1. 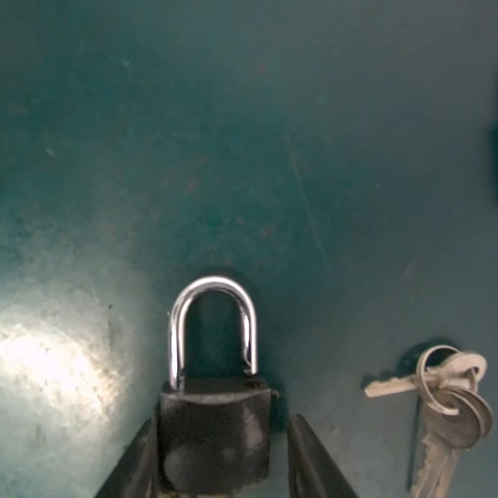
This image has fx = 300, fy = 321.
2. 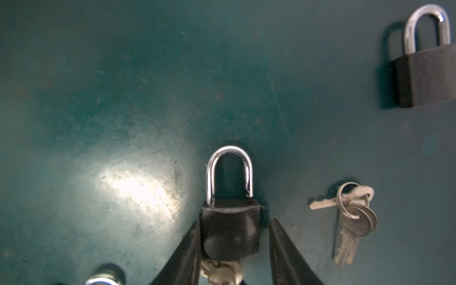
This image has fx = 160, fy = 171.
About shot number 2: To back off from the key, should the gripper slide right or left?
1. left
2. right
1. left

